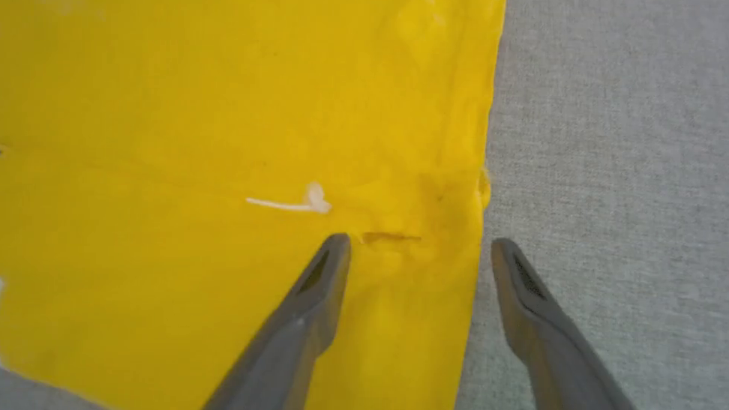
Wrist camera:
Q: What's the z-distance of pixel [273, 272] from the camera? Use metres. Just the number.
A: 0.128
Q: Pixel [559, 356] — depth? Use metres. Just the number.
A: 0.066
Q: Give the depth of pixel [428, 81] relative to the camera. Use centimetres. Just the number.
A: 15.0
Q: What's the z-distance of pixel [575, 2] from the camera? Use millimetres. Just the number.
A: 160
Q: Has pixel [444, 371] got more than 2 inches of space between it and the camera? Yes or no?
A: Yes
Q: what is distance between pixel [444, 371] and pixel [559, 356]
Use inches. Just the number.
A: 1.8
